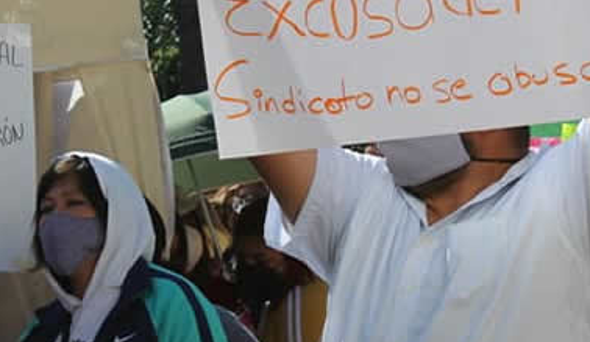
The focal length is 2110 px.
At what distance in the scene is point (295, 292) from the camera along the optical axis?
20.2ft

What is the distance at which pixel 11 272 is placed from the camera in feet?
20.1

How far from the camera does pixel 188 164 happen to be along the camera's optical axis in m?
7.61

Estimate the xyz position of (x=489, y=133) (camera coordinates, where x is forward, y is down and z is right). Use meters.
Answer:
(3.50, -0.06, 0.32)

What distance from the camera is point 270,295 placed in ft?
20.2

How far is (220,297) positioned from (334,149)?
2865mm

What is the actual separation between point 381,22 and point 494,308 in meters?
0.51

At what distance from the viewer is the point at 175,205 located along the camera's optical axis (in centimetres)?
679

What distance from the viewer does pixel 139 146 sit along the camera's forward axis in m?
6.46

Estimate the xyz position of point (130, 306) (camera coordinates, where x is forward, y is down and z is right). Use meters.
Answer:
(4.56, 0.29, -0.36)

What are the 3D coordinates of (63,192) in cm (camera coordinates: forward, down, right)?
(477, 5, -52)

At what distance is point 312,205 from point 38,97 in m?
2.90

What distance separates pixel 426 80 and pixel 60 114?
9.84ft

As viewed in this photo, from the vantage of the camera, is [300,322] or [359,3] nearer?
[359,3]

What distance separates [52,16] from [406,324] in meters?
3.03

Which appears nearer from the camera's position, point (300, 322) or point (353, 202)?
point (353, 202)

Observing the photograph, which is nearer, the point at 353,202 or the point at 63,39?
the point at 353,202

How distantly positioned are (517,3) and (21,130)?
2.81 m

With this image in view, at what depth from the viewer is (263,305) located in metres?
6.21

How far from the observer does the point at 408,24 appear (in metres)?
3.43

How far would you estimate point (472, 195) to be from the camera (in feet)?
11.3
